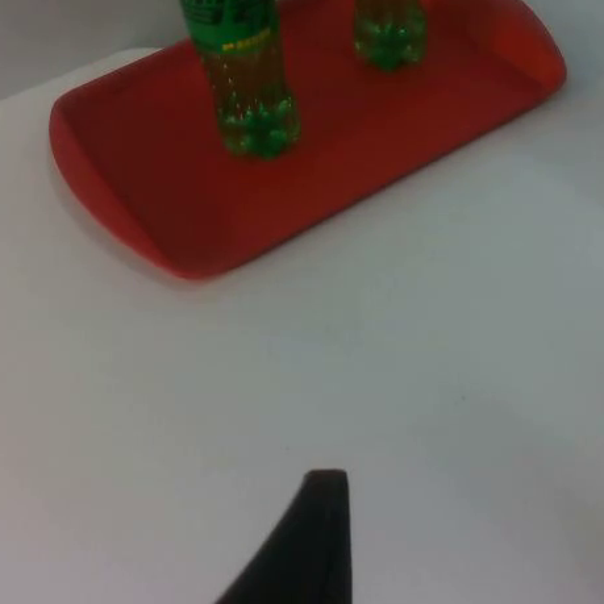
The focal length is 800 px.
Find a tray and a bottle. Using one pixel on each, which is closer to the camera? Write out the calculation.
Tray: at (141, 155), depth ≈ 62.6 cm
Bottle: at (230, 15), depth ≈ 51.2 cm
Compare the depths: 51.2 < 62.6
Closer: bottle
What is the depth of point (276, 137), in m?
0.60
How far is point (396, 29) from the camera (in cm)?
64.6
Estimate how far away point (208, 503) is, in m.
0.44
